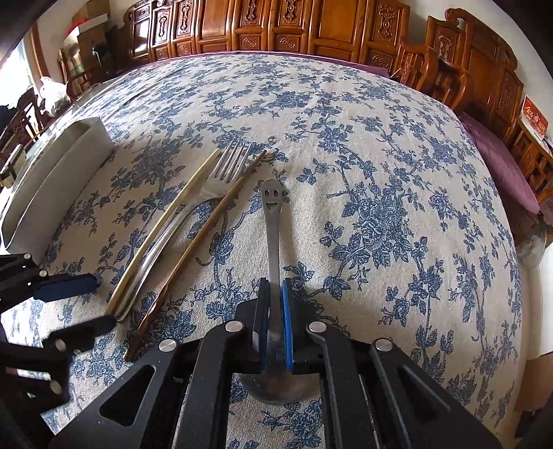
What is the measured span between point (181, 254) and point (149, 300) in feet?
0.13

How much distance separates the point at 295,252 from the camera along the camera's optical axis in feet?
0.46

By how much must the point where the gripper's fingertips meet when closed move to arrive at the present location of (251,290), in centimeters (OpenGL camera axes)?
(-1.6, 0.1, 0.1)

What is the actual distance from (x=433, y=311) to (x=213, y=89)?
40.1 cm

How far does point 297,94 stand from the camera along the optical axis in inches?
10.46

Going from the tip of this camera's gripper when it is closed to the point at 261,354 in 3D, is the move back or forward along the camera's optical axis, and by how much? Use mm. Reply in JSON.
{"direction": "back", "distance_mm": 59}

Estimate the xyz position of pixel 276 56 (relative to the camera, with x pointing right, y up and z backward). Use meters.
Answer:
(0.003, 0.444, -0.398)

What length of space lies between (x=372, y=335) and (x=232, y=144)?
0.20 meters

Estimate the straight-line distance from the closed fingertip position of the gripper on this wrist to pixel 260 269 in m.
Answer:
0.02

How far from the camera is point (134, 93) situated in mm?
328

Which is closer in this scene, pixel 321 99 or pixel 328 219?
pixel 328 219

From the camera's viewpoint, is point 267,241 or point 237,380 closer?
point 237,380

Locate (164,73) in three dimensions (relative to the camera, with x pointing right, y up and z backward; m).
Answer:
(-0.291, 0.418, -0.383)

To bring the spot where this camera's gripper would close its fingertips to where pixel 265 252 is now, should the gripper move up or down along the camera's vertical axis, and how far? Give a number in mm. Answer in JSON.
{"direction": "up", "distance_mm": 23}

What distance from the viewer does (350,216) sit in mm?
157

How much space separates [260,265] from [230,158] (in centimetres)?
11.0

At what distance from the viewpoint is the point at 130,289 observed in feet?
0.41

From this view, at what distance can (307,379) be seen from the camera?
10.1cm

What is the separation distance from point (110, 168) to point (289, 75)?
1.085ft

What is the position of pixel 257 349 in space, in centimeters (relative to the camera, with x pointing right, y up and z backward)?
(-0.7, -4.3, -7.1)

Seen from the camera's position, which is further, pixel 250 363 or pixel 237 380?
pixel 237 380

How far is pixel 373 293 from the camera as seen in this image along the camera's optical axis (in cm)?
12.7

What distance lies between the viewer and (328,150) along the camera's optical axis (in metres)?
0.20

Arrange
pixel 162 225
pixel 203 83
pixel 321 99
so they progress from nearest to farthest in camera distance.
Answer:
pixel 162 225
pixel 321 99
pixel 203 83

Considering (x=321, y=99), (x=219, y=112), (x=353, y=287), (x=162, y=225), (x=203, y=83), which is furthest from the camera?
(x=203, y=83)

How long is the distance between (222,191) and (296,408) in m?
0.16

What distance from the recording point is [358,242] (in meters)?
0.14
